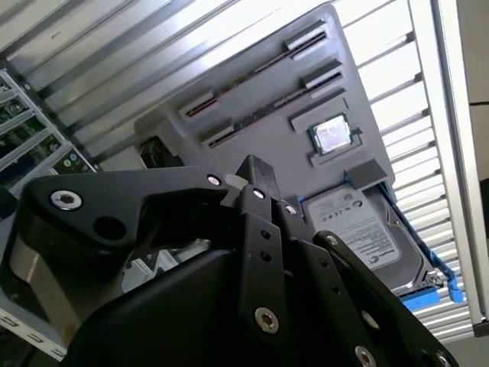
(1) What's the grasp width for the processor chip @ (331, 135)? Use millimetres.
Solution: 37 mm
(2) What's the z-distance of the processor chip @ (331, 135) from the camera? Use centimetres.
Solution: 29.7 cm
